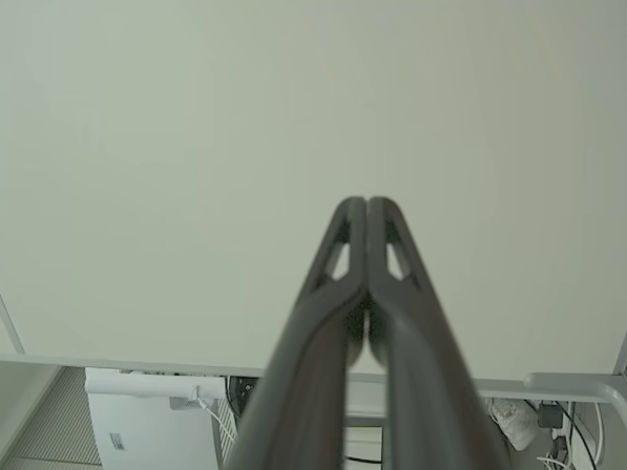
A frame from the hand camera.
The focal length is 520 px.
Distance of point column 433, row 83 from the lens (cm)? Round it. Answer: 67 cm.
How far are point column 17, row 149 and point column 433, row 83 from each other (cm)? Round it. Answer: 63 cm.
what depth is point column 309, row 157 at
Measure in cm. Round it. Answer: 76 cm.
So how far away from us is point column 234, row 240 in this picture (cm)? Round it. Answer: 87 cm.
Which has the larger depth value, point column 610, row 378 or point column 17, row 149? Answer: Point column 610, row 378.
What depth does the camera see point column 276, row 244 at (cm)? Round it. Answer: 86 cm.
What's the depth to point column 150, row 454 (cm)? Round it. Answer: 128 cm.
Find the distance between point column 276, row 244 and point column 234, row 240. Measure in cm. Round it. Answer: 7 cm.
